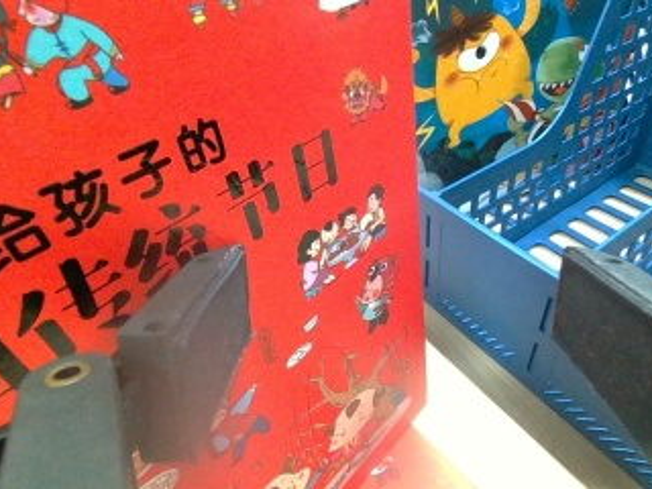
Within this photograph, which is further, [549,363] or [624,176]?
[624,176]

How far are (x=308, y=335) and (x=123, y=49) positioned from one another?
0.10 metres

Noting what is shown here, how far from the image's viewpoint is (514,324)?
22.7 centimetres

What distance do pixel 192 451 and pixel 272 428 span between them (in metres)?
0.09

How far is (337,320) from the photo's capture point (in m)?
0.16

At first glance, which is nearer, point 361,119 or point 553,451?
point 361,119

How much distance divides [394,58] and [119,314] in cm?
10.3

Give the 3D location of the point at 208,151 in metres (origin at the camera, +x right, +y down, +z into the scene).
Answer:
(-0.027, -0.021, 0.104)

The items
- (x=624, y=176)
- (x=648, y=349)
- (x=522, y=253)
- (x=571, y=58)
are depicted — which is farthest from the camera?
(x=624, y=176)

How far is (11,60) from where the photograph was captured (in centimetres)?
7.6

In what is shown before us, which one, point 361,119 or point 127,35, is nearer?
point 127,35

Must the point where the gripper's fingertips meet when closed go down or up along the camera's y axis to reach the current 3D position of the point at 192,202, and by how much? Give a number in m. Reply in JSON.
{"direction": "up", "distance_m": 0.018}

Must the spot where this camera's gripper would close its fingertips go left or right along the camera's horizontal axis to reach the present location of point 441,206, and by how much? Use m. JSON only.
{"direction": "right", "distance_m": 0.045}

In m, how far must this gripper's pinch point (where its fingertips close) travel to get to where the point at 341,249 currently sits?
0.04

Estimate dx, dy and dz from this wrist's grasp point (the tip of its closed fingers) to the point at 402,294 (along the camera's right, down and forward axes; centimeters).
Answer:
(1.4, 1.2, 7.1)

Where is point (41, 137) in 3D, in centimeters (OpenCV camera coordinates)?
(-5.0, -1.9, 8.2)

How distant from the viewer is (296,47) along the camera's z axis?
0.358 feet

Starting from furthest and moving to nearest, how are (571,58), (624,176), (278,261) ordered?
(624,176) → (571,58) → (278,261)

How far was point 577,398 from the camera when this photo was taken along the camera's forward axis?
0.686ft

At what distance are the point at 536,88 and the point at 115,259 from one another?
0.33m

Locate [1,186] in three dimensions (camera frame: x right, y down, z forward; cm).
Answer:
(-5.6, -1.0, 8.1)

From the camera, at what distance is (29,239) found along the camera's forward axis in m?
0.09

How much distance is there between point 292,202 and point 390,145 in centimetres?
4.2

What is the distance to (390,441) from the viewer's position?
0.733ft

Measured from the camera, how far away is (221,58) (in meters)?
0.10

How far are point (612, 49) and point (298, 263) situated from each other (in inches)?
10.66

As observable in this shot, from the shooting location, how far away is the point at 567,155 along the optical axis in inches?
12.06
